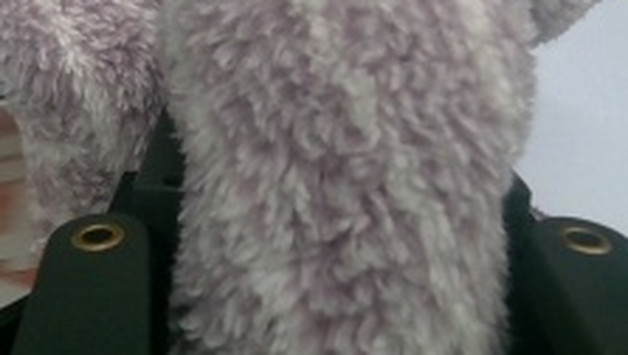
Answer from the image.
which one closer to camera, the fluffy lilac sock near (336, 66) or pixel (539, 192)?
The closer one is the fluffy lilac sock near (336, 66).

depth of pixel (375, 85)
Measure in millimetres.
About 70 millimetres.

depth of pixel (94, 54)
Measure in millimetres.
94 millimetres, roughly.

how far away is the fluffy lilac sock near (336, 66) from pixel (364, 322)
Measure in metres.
I'd say 0.028 metres.

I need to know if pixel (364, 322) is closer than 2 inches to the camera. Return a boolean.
False

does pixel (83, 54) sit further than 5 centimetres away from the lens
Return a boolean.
True

